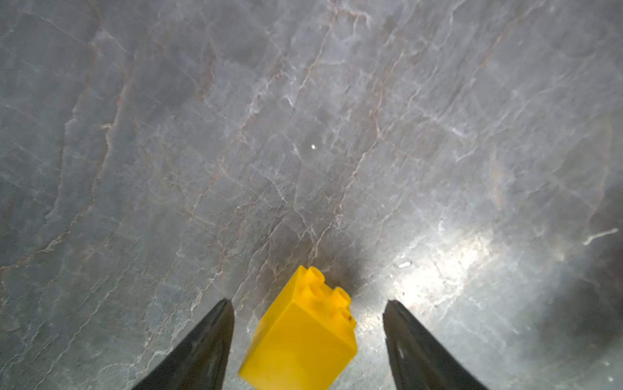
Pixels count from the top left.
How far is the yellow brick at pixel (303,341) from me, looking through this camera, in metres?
The camera is 0.08 metres from the yellow brick at pixel (303,341).
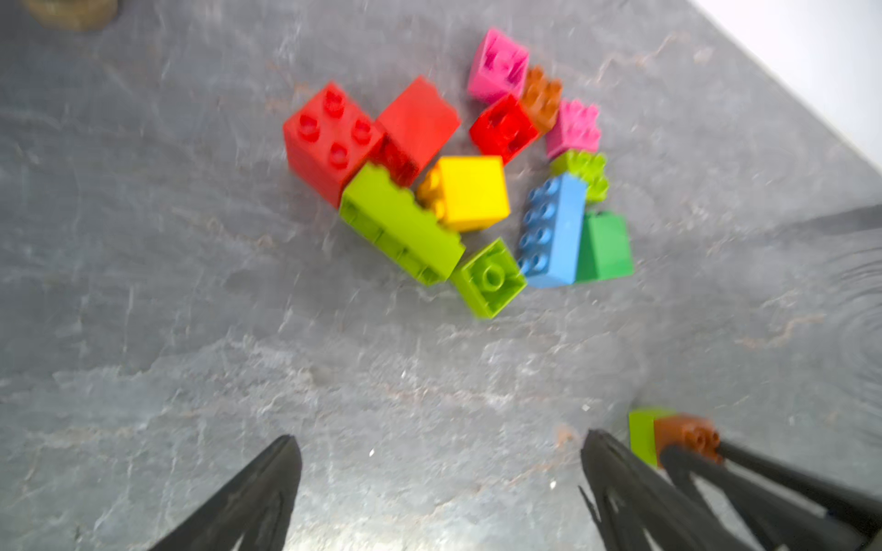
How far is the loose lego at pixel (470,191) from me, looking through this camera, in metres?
The camera is 0.17 metres from the loose lego at pixel (470,191).
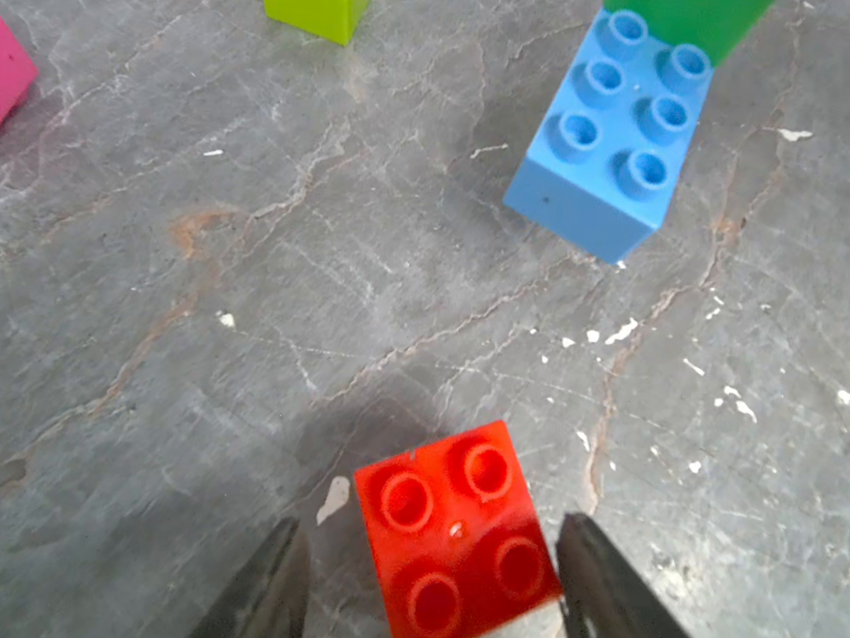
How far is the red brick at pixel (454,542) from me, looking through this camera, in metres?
The camera is 0.09 metres from the red brick at pixel (454,542).
